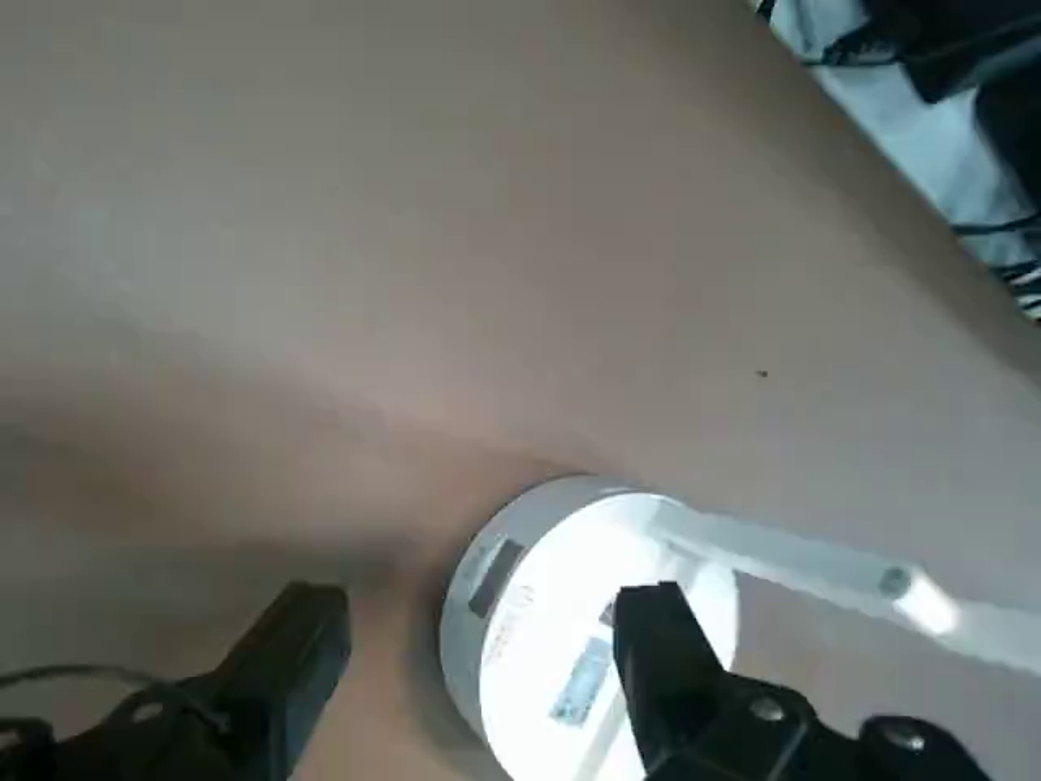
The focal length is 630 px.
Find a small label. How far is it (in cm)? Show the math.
Position in the image: (573, 706)
Edge pixels: (564, 722), (605, 641)
Span in pixels = √((605 − 564)² + (722 − 641)²) = 91 px
Physical span ≈ 3.2 cm
Depth = focal length × physical span / span in pixels = 630 × 3.2 / 91 = 22.2 cm
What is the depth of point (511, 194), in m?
0.24
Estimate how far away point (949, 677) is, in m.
0.41
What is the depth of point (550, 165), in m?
0.24
